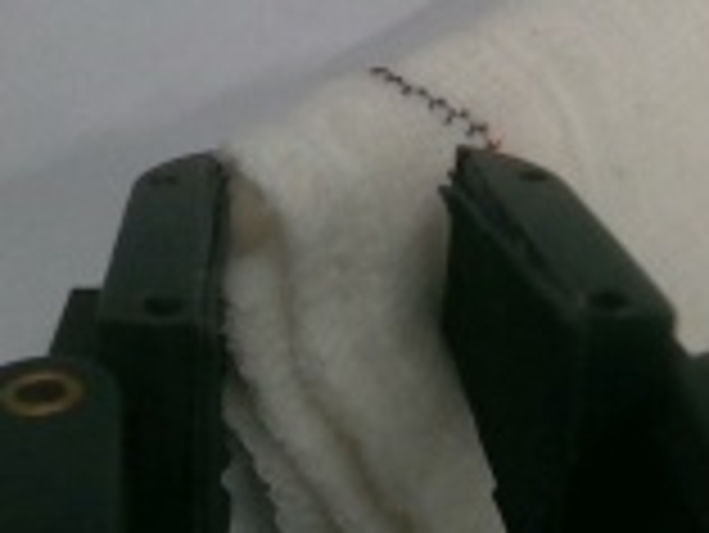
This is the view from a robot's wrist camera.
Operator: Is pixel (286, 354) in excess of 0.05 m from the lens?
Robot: Yep
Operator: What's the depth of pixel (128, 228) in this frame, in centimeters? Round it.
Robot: Looks like 8 cm.
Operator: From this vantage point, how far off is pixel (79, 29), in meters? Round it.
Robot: Around 0.12 m.
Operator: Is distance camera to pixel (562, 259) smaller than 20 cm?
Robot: Yep
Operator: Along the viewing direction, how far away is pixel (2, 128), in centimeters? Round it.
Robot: Looks like 11 cm.
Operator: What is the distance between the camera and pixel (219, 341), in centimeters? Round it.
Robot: Approximately 8 cm.
